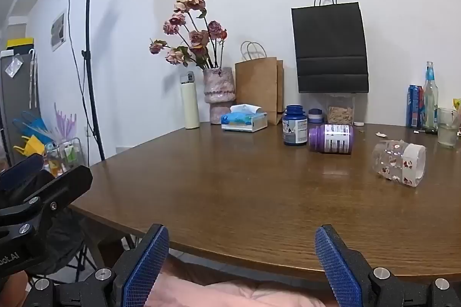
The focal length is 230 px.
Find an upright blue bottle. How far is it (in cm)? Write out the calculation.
Location: (294, 125)
Edges: (282, 125), (307, 125)
Apparent size = 307 - 282 = 25 px
Real size ≈ 6.3 cm
Distance = focal length * real size / apparent size = 230 * 6.3 / 25 = 58.0 cm
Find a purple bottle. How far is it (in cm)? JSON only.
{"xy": [330, 139], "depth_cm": 47.5}
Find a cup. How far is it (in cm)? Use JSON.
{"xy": [399, 162], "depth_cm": 31.4}
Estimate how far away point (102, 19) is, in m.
1.166
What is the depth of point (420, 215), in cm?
24.1
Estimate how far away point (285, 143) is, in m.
0.594
